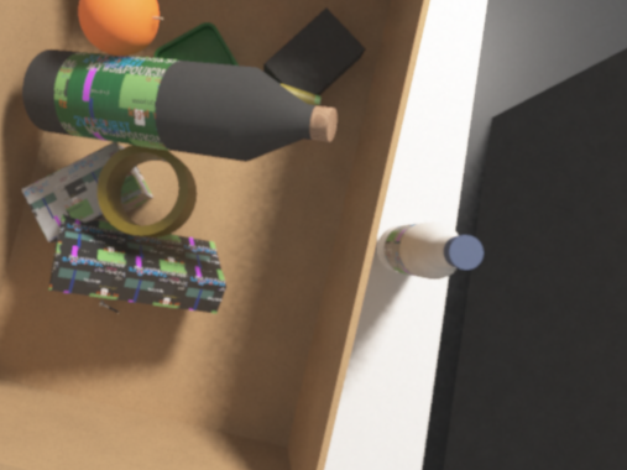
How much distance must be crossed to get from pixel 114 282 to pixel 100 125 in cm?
16.0

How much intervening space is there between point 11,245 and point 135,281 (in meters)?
0.21

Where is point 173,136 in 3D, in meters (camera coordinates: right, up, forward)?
(-0.129, 0.091, 0.537)

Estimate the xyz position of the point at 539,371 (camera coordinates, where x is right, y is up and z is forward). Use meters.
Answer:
(0.416, -0.251, 1.149)

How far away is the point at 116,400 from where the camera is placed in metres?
0.72

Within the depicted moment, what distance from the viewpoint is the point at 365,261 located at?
53.5 centimetres

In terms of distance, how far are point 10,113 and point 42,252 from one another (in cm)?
18.5

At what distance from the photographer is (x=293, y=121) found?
1.701ft

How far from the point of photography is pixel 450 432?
1.54m

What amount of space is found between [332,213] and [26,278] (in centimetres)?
38.7

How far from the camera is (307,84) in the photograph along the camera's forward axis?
710mm

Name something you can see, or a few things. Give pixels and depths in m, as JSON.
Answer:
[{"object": "bottle", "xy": [168, 104], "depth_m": 0.523}, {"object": "box", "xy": [79, 192], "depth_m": 0.644}]

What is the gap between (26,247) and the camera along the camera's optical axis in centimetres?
71.1

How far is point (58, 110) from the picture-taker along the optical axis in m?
0.56

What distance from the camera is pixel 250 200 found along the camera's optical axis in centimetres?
74.1
